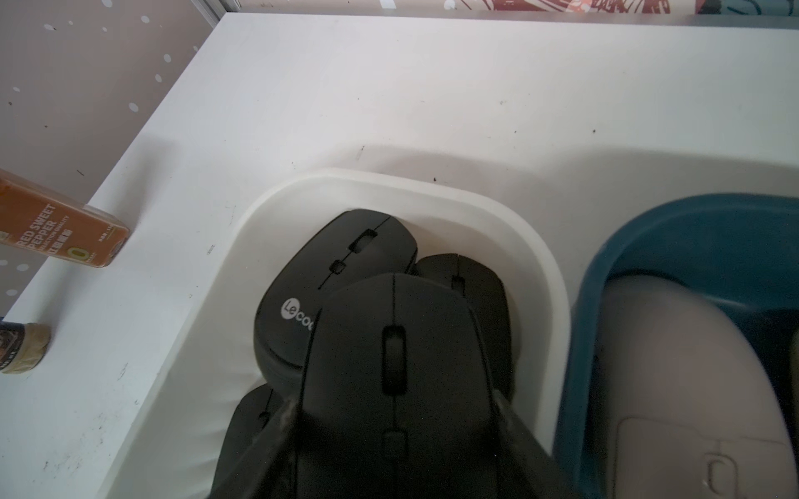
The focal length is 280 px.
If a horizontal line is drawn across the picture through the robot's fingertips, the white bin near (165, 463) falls below it.
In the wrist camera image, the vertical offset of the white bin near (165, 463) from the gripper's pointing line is 0.063 m down.
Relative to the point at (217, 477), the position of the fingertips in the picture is higher.
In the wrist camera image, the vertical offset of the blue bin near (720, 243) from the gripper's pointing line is 0.040 m up.
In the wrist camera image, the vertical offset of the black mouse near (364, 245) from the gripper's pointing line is 0.025 m up.
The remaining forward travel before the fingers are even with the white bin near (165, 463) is 0.015 m.
